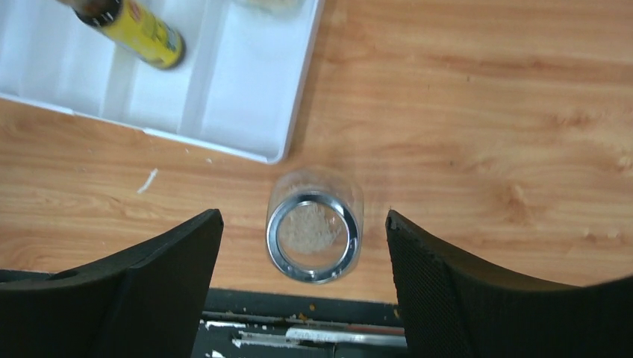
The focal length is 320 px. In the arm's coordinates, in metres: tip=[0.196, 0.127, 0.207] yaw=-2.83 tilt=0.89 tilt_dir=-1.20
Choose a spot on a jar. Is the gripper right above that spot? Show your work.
Jar: pixel (317, 227)
Where the gripper would land: (313, 206)
Offset right in the picture ≈ -0.004 m
Offset up in the picture ≈ -0.028 m
Picture right, in the arm's axes = (cos(yaw), sin(yaw)) = (cos(-2.83), sin(-2.83)) = (-0.952, -0.307)
Picture up, in the arm's axes = (-sin(yaw), cos(yaw)) = (0.307, -0.952)
Move = offset right × picture right + offset up × picture up = -0.004 × (-0.952, -0.307) + (-0.028) × (0.307, -0.952) = (-0.005, 0.028) m
Target = tip + move = (0.196, 0.127) + (-0.005, 0.028) = (0.191, 0.155) m
Length of the move = √((-0.005)² + 0.028²) = 0.028 m
Lined up (within 0.02 m)? 0.028 ≥ 0.02, so no
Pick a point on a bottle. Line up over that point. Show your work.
Bottle: pixel (122, 19)
Where the gripper would land: (313, 206)
Offset right in the picture ≈ -0.145 m
Offset up in the picture ≈ 0.140 m
Picture right, in the arm's axes = (cos(yaw), sin(yaw)) = (cos(-2.83), sin(-2.83)) = (-0.952, -0.307)
Picture up, in the arm's axes = (-sin(yaw), cos(yaw)) = (0.307, -0.952)
Move = offset right × picture right + offset up × picture up = -0.145 × (-0.952, -0.307) + 0.140 × (0.307, -0.952) = (0.181, -0.089) m
Target = tip + move = (0.196, 0.127) + (0.181, -0.089) = (0.377, 0.038) m
Length of the move = √(0.181² + (-0.089)²) = 0.202 m
Already lined up (within 0.02 m)? 0.202 ≥ 0.02, so no
